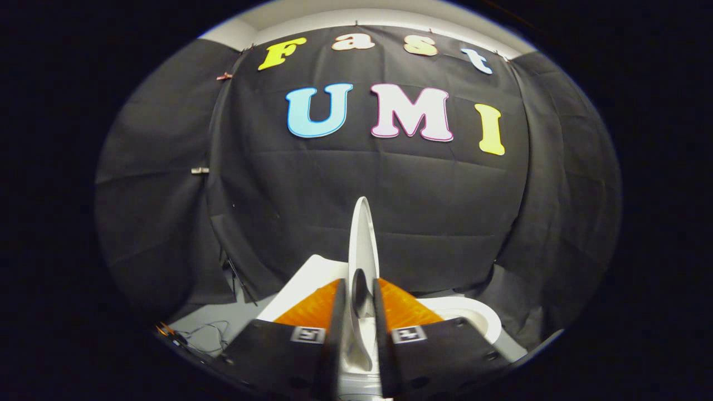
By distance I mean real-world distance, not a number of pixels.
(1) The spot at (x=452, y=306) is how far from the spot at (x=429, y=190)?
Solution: 516 millimetres.
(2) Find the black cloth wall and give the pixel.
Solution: (x=290, y=189)
